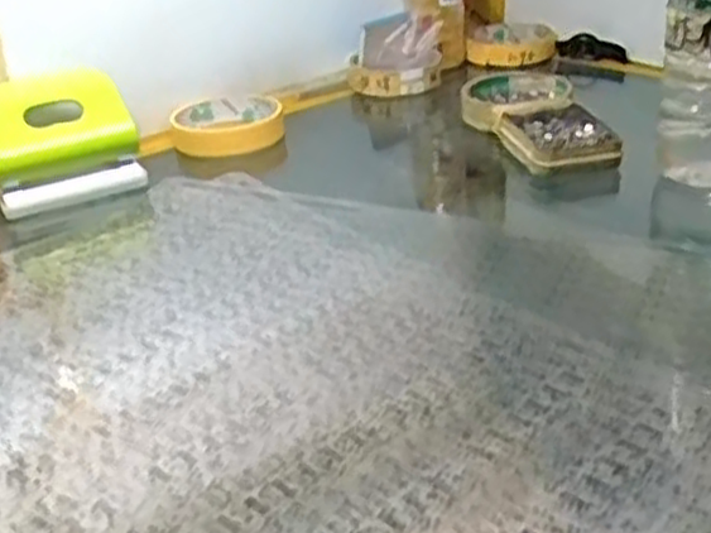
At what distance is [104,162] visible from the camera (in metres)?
0.65

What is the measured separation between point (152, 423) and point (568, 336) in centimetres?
18.9

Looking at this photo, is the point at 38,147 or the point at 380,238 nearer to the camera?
the point at 380,238

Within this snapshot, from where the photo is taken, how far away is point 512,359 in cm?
40.9

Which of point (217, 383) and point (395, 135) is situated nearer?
point (217, 383)

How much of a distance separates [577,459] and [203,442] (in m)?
0.15

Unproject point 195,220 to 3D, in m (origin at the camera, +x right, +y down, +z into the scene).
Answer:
(-0.102, -0.029, 0.584)

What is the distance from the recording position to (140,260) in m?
0.54

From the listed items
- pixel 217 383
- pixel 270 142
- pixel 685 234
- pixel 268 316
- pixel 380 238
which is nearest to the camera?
pixel 217 383

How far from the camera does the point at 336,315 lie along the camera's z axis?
0.46 m

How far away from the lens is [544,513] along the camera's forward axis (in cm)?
32.1

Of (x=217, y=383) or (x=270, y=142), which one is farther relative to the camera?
(x=270, y=142)

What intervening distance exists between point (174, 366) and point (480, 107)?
361 mm

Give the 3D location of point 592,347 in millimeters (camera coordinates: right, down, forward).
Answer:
(107, 37, 412)

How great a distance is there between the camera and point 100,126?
656 mm

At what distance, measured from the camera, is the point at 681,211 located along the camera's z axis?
0.61 meters

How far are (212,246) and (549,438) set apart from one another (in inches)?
10.28

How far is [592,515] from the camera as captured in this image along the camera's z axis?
317 mm

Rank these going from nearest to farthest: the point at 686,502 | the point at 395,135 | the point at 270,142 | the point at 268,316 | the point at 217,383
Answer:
1. the point at 686,502
2. the point at 217,383
3. the point at 268,316
4. the point at 270,142
5. the point at 395,135

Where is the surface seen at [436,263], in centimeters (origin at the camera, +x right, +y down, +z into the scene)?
(4.5, -0.2, 50.4)

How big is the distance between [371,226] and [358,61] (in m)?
0.32

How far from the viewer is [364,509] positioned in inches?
13.01

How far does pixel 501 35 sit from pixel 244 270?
52.1cm
